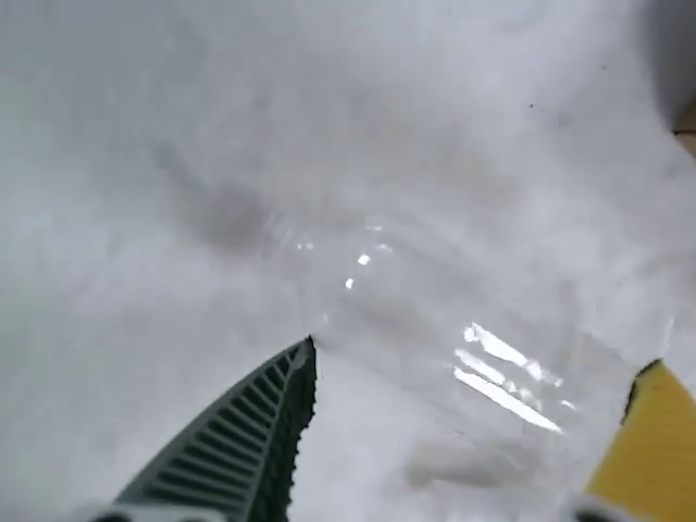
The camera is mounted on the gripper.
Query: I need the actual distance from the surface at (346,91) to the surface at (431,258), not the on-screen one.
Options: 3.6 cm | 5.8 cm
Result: 5.8 cm
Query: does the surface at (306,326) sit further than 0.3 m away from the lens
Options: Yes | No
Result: No
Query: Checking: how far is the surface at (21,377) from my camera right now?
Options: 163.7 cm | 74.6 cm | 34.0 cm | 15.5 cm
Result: 15.5 cm
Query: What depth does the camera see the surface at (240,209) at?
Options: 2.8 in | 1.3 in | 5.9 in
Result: 5.9 in
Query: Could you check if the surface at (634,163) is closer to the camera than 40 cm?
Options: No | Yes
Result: Yes
